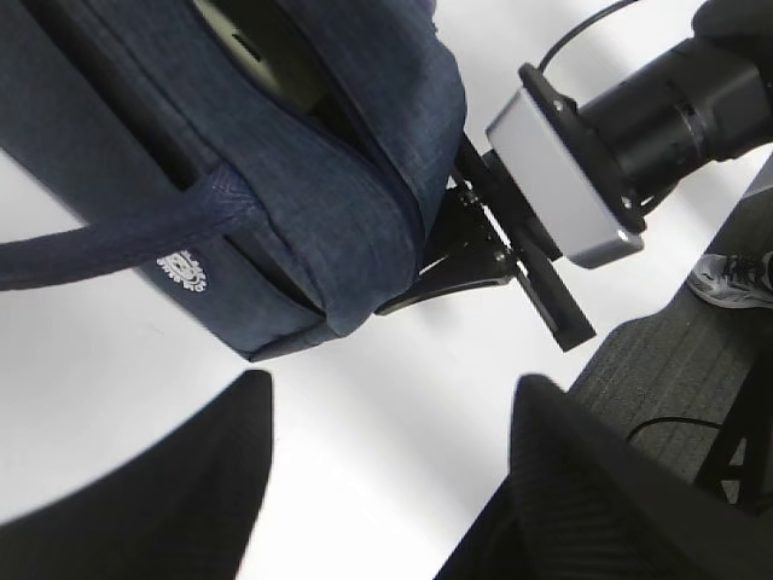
In this image, the bag at x=302, y=145 sits on the gripper's left.
The fingertips would draw even with the bag at x=302, y=145 after a forward move of 3.3 inches.
